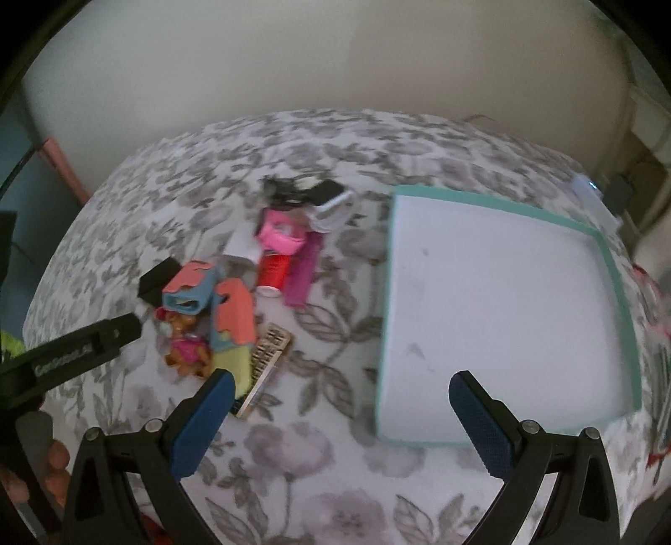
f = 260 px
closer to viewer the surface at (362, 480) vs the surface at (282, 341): The surface at (362, 480).
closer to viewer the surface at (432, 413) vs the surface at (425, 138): The surface at (432, 413).
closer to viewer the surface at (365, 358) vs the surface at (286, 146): The surface at (365, 358).
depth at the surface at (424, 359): 18.8 cm.
